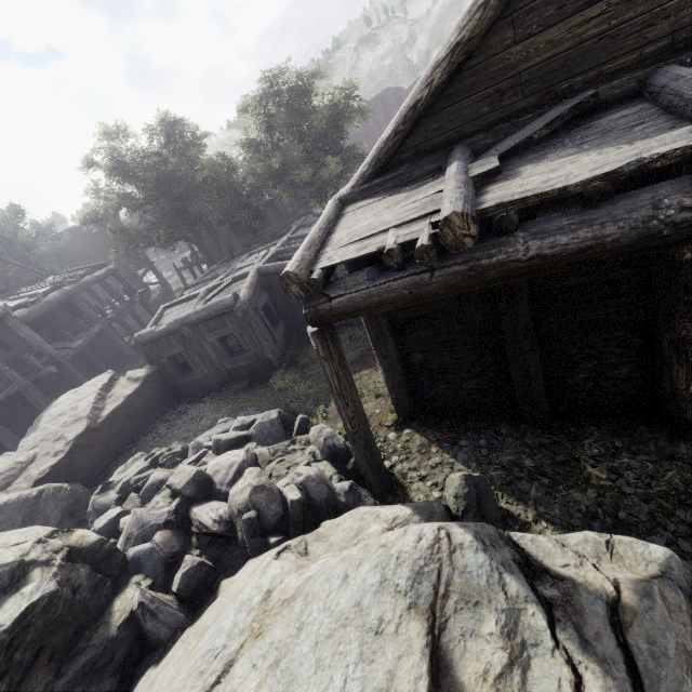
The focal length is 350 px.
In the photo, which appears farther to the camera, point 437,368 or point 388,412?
point 388,412

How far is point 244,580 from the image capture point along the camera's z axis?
190 inches

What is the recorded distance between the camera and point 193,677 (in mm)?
3664

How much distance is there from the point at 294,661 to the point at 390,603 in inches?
42.1

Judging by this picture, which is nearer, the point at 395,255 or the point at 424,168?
the point at 395,255

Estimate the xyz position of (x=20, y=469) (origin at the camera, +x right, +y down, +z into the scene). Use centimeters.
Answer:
(-867, 329, 920)

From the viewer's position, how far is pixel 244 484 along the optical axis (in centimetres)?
616

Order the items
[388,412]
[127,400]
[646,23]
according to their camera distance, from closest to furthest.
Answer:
[646,23] → [388,412] → [127,400]

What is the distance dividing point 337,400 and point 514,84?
4986 millimetres

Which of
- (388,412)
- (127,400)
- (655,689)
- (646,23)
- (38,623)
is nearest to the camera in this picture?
(655,689)

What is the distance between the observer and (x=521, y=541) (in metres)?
3.88

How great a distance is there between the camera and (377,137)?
59.2 m

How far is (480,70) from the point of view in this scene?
14.9 ft

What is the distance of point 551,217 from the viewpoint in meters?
3.39

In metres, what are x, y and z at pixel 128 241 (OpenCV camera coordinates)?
(-15.04, -7.20, 23.89)

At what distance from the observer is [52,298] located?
16.8m

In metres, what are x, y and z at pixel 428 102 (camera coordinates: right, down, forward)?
(1.16, -3.42, 4.85)

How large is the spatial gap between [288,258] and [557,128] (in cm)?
1155

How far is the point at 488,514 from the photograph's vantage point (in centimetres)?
531

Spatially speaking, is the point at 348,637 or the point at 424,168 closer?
the point at 348,637

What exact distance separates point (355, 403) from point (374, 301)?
1.99m

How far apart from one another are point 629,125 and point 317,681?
6.20 metres

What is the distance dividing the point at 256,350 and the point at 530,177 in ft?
32.7
